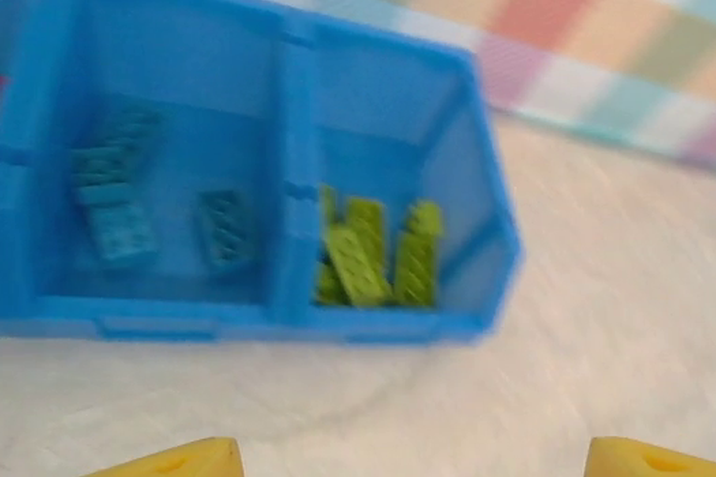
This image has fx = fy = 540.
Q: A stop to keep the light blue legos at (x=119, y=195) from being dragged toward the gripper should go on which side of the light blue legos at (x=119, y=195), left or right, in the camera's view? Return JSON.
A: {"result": "right"}
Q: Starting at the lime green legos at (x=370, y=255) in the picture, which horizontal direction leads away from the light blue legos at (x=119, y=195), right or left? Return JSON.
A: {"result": "right"}
